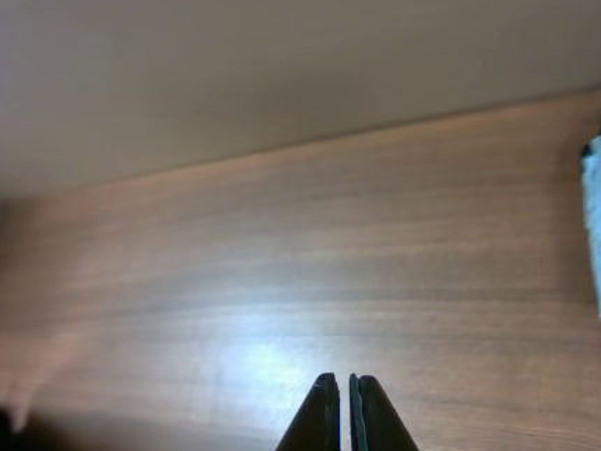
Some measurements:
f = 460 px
The image puts the surface at (x=288, y=269) at a depth of 577 mm.
The image puts the surface at (x=21, y=187) at a depth of 950 mm.
The image puts the surface at (x=75, y=76) at a depth of 577 mm.
The image puts the surface at (x=195, y=219) at a depth of 703 mm.
The image puts the surface at (x=156, y=380) at a depth of 613 mm.
The image puts the surface at (x=270, y=236) at a depth of 616 mm.
The surface at (x=507, y=257) has a depth from the camera of 441 mm.
In the real scene, the surface at (x=288, y=269) and the surface at (x=75, y=76) are separated by 344 mm, point to point.
